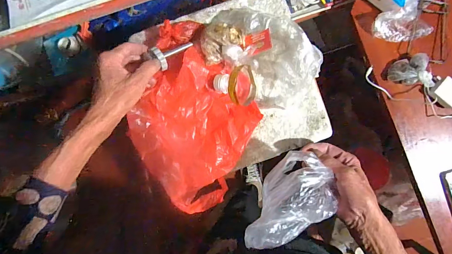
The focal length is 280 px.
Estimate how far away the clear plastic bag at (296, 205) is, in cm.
38.6
